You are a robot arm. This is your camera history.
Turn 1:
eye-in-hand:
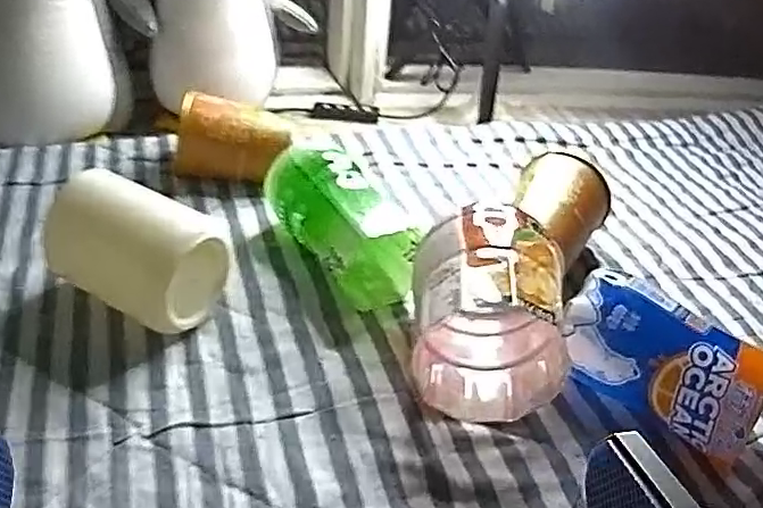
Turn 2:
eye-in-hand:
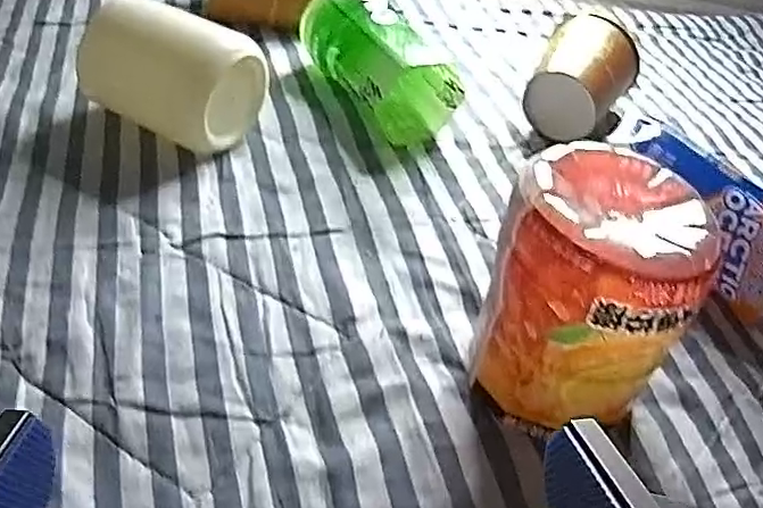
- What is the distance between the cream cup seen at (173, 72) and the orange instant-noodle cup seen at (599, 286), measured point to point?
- 10.2 inches.
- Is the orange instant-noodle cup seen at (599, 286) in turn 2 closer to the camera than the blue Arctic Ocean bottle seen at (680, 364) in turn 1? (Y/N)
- Y.
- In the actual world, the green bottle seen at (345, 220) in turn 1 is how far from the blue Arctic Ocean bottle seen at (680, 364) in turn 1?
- 8.4 inches.
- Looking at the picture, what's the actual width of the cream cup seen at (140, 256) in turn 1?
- 2.9 inches.
